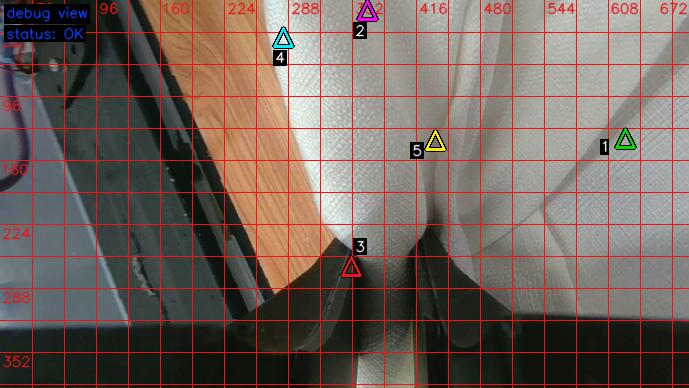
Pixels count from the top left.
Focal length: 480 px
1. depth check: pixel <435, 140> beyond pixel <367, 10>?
yes
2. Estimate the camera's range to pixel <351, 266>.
110 mm
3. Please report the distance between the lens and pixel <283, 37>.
103 mm
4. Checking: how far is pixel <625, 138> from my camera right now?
108 mm
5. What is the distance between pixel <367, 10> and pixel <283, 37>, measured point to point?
20 mm
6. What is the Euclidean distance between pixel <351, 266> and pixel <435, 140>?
45 mm
